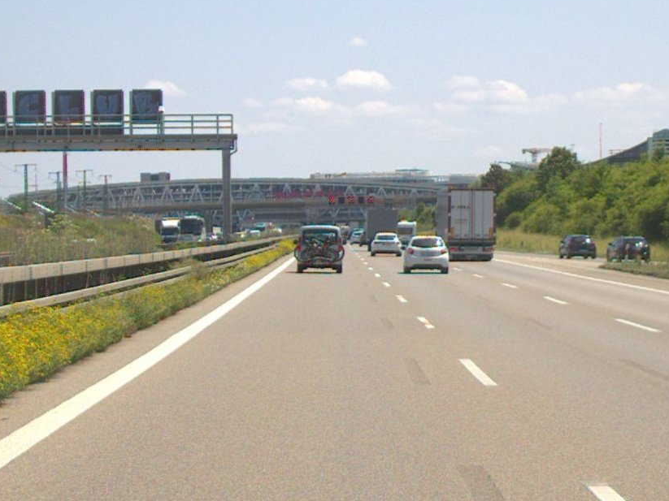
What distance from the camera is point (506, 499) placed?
52.3 feet

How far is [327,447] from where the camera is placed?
19.9 meters

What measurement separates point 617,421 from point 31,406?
16.6 ft

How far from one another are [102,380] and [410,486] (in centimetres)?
1163

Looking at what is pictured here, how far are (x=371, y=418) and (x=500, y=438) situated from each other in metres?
2.32

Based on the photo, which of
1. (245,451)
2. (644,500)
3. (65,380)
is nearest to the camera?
(644,500)

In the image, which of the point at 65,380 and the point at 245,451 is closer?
the point at 245,451

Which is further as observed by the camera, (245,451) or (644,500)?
(245,451)

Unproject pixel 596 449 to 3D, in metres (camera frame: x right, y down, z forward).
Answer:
(1.85, 1.40, 19.70)

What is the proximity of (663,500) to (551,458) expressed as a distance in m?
3.13

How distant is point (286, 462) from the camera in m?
18.5

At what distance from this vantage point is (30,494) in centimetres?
1619

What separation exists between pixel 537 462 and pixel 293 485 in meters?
2.44

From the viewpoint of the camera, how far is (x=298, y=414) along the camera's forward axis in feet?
76.1

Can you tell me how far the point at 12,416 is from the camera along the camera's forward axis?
74.4 feet

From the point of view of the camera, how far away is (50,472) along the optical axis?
17.4m

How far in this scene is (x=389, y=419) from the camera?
74.8ft

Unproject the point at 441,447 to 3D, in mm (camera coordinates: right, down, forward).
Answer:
(766, 1396, 19800)

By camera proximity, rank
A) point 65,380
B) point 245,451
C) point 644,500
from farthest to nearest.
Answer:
1. point 65,380
2. point 245,451
3. point 644,500

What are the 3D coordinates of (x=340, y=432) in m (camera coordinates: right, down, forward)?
(0.04, 1.37, 21.14)

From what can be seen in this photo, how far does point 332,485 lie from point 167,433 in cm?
429

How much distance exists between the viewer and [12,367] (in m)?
23.9
